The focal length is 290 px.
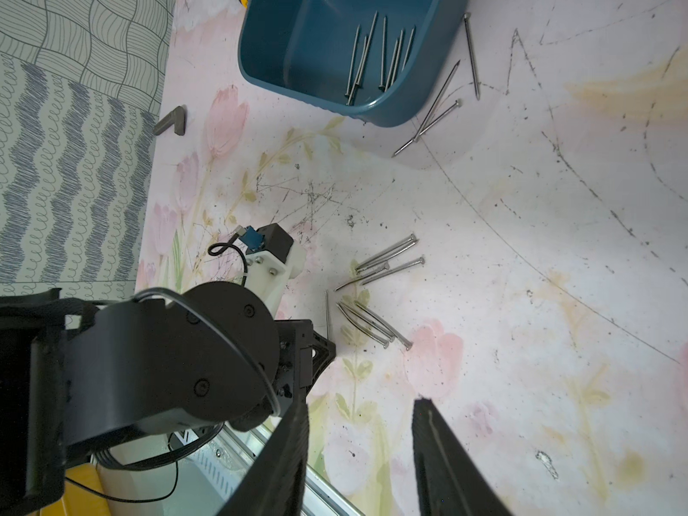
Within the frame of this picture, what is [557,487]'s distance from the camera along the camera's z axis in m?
0.203

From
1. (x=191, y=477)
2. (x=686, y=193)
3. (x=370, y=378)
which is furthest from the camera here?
(x=191, y=477)

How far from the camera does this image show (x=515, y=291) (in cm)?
22.2

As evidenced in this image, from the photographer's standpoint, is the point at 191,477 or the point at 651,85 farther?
the point at 191,477

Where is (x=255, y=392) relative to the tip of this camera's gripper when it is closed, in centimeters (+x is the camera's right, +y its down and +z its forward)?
(-4.8, 1.2, 4.7)

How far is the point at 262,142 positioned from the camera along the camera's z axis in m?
0.414

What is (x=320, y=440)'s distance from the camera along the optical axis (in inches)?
13.10

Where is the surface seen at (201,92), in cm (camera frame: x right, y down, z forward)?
(-25.2, -27.4, 51.9)

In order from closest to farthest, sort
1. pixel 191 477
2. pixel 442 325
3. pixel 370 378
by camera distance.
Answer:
pixel 442 325 → pixel 370 378 → pixel 191 477

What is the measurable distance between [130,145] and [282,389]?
25.66 inches

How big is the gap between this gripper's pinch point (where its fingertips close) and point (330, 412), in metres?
0.256

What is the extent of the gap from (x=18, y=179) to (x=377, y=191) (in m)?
0.636

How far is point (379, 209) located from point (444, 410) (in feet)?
0.605

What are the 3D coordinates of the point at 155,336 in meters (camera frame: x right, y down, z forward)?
(-0.075, 0.029, 0.119)

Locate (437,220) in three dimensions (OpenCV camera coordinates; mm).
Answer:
(86, -33, 260)

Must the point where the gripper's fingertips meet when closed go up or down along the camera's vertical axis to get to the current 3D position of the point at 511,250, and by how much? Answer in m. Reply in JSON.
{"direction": "up", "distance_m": 0.054}

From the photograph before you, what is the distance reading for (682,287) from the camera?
16.8 centimetres

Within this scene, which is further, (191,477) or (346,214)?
(191,477)

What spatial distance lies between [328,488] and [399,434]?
116mm

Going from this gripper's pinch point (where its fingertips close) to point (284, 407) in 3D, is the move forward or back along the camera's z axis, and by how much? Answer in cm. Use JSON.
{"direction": "forward", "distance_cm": 12.7}

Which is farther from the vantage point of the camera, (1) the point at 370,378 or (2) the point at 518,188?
(1) the point at 370,378

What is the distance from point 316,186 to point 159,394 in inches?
10.66

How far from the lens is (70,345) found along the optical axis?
14.2 cm

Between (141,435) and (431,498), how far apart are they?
0.153 metres

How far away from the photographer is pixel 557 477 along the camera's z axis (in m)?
0.203

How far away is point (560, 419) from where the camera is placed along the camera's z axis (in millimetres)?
203

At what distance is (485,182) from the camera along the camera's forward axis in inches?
9.33
